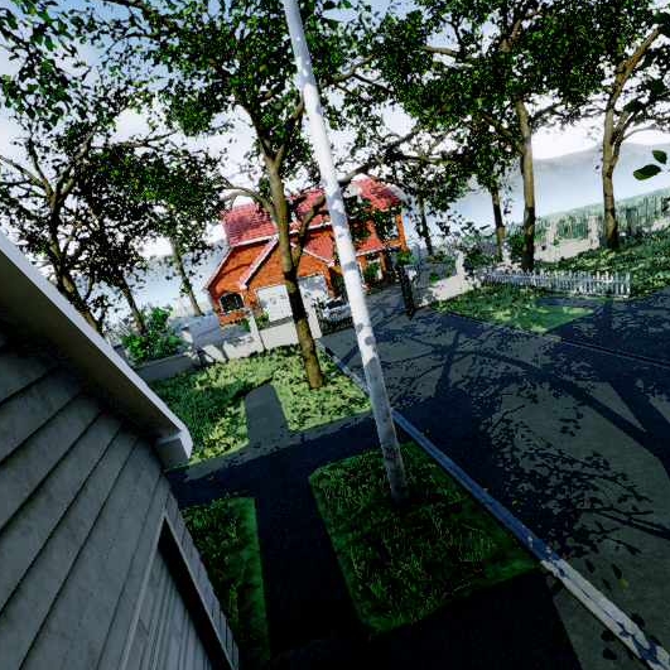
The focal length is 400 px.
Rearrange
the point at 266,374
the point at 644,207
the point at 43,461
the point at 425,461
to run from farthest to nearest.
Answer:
the point at 644,207 → the point at 266,374 → the point at 425,461 → the point at 43,461

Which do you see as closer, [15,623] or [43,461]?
[15,623]

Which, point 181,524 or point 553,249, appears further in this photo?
point 553,249

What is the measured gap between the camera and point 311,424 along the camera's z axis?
1196 cm

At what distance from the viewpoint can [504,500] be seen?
7.13 m

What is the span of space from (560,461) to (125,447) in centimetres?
772

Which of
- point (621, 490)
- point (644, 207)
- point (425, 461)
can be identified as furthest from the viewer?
point (644, 207)

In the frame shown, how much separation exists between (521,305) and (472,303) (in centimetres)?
364

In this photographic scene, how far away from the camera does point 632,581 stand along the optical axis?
16.6ft

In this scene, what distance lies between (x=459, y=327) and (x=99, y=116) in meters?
15.1

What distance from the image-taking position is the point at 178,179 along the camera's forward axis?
13454 millimetres

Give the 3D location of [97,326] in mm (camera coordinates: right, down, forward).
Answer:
(-8845, -280, 15522)

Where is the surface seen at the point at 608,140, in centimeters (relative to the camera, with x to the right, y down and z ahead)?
(1548, -1090, 2283)

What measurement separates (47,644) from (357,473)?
743 centimetres

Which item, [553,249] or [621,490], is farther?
[553,249]

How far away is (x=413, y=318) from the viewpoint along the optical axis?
72.1 feet

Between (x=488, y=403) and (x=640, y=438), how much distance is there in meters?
3.55

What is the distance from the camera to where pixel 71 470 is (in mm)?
2662

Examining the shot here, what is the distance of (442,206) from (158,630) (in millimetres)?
13443

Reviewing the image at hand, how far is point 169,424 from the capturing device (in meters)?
4.36

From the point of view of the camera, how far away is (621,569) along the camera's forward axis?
207 inches

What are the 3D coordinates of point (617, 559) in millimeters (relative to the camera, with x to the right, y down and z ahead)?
(4027, 3204, 5417)

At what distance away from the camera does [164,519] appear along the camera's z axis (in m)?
3.98
